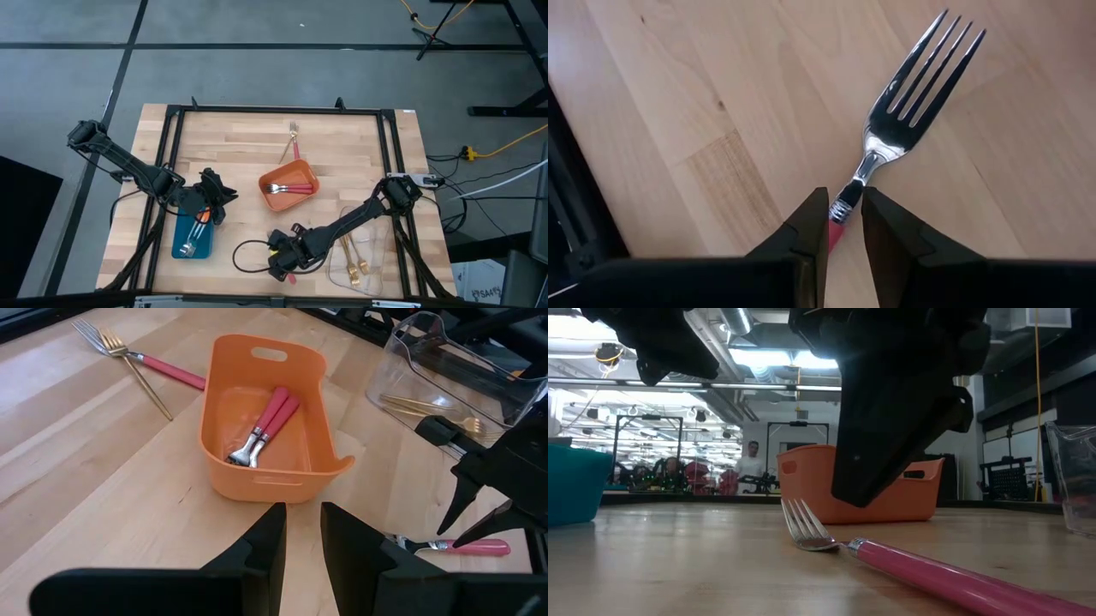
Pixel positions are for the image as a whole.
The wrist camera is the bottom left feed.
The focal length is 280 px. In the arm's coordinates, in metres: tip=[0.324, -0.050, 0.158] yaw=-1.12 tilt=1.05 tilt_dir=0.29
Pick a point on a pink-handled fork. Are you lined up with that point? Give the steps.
Pink-handled fork: at (176, 371)
Spot straight below the gripper: (238, 605)
Error right in the image ≈ -0.112 m
Error up in the image ≈ 0.284 m
Image right, in the arm's axes = (cos(yaw), sin(yaw)) = (cos(-1.12), sin(-1.12)) = (0.436, -0.900)
Image up, in the arm's axes = (-sin(yaw), cos(yaw)) = (0.900, 0.436)
Move = error right × image right + error up × image up = -0.112 × (0.436, -0.900) + 0.284 × (0.900, 0.436) = (0.207, 0.225) m
New position = tip + move = (0.324, -0.050) + (0.207, 0.225) = (0.531, 0.175) m
Length of the move = √(0.207² + 0.225²) = 0.306 m
Lined up (within 0.02 m)? 0.306 ≥ 0.02, so no
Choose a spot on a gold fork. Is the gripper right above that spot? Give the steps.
Gold fork: at (148, 388)
Spot straight below the gripper: (238, 605)
Error right in the image ≈ -0.140 m
Error up in the image ≈ 0.249 m
Image right, in the arm's axes = (cos(yaw), sin(yaw)) = (cos(-1.12), sin(-1.12)) = (0.436, -0.900)
Image up, in the arm's axes = (-sin(yaw), cos(yaw)) = (0.900, 0.436)
Move = error right × image right + error up × image up = -0.140 × (0.436, -0.900) + 0.249 × (0.900, 0.436) = (0.163, 0.235) m
New position = tip + move = (0.324, -0.050) + (0.163, 0.235) = (0.487, 0.185) m
Length of the move = √(0.163² + 0.235²) = 0.286 m
Lined up (within 0.02 m)? 0.286 ≥ 0.02, so no
